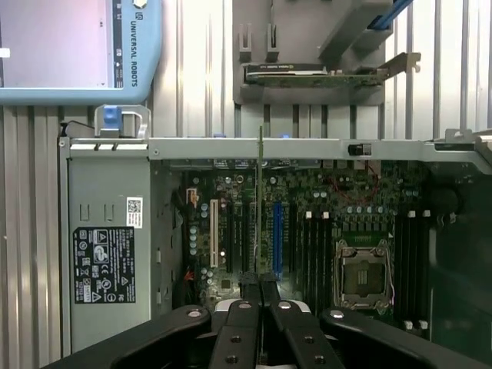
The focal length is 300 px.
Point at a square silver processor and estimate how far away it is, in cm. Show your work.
Location: (363, 268)
Edges: (362, 246), (362, 308)
Apparent span = 308 − 246 = 62 px
True span ≈ 8.4 cm
Depth = focal length × true span / apparent span = 300 × 8.4 / 62 = 40.6 cm
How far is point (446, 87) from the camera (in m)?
0.423
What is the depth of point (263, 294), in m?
0.126
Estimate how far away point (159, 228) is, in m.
0.282
